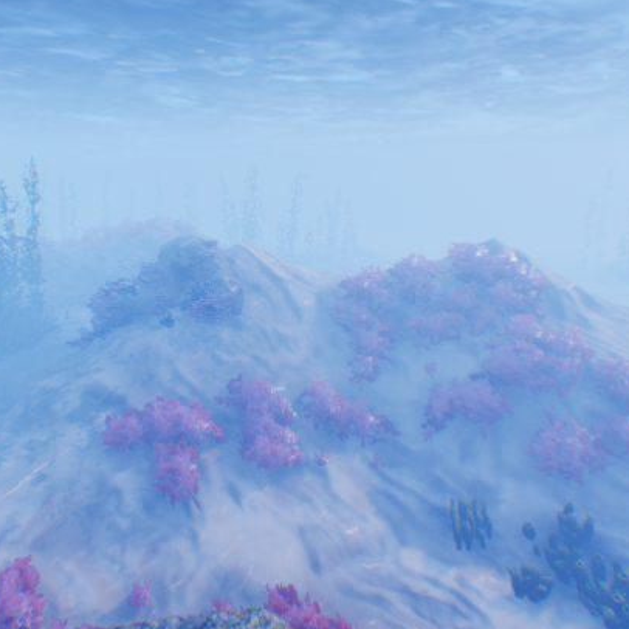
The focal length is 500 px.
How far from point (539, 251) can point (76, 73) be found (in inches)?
1972

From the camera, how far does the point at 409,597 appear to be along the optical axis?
9.96m

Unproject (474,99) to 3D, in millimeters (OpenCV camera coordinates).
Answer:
(10853, -14925, 34236)

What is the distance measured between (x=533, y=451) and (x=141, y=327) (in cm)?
1117

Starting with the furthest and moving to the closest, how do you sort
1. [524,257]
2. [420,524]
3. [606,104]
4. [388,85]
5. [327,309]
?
1. [606,104]
2. [388,85]
3. [524,257]
4. [327,309]
5. [420,524]

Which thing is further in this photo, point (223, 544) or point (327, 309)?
point (327, 309)

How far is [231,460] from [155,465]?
1.72 m

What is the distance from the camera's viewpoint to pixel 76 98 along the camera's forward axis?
31.0m

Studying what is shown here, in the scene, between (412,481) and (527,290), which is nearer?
(412,481)

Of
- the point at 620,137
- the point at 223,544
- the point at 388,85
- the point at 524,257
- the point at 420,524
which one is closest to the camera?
the point at 223,544

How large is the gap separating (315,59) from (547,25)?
9.68m

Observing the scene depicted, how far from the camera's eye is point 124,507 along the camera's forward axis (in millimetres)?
10176

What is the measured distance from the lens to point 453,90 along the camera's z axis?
30922 mm

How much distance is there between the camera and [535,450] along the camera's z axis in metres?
12.8

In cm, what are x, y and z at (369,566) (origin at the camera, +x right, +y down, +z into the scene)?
(98, 488, 1066)

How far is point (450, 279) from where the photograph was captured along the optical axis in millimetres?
18039

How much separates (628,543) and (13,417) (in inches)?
582

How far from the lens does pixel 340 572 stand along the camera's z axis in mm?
10266

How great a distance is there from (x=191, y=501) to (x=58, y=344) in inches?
468

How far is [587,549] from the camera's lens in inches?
446

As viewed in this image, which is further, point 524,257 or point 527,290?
point 524,257

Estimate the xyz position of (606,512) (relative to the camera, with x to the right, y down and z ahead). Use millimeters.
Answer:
(6008, 4031, 11863)

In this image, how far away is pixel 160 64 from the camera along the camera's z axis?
899 inches
